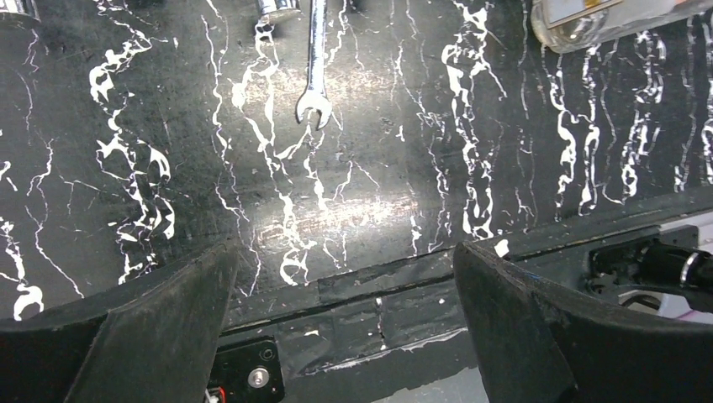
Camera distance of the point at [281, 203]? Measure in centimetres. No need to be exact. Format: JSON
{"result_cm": 34}
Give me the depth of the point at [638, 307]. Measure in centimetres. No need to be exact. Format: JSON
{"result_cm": 51}
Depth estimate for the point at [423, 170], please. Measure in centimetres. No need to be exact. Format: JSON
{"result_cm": 38}
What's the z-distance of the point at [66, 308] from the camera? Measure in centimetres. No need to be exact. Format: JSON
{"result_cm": 8}
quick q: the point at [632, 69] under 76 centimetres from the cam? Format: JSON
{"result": true}
